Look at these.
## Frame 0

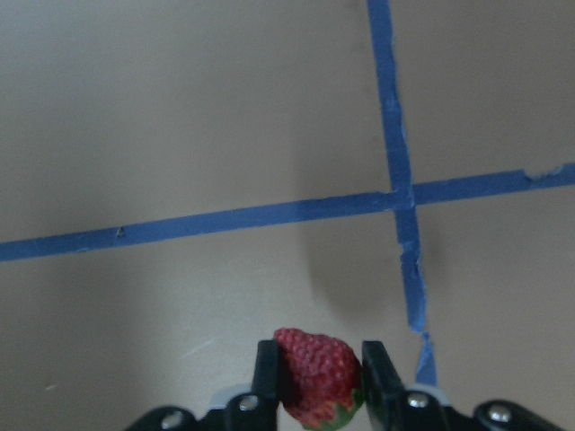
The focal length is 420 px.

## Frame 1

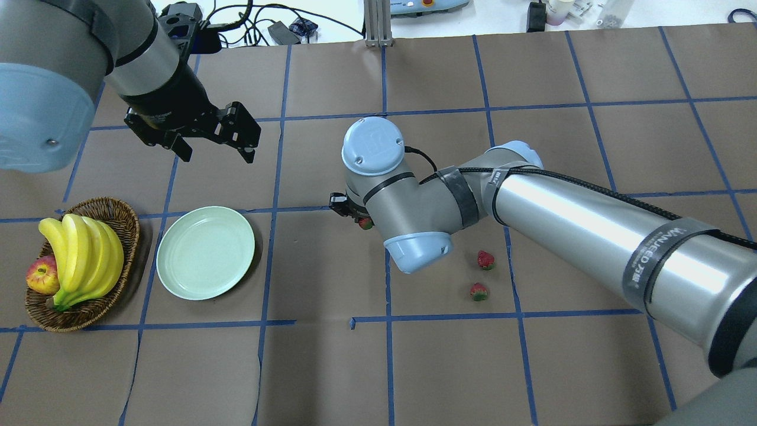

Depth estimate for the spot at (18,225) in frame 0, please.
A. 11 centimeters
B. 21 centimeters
B.
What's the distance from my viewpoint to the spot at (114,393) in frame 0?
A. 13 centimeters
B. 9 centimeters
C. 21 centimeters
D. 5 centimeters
C.
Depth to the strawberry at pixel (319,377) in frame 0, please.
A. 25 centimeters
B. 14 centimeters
B.
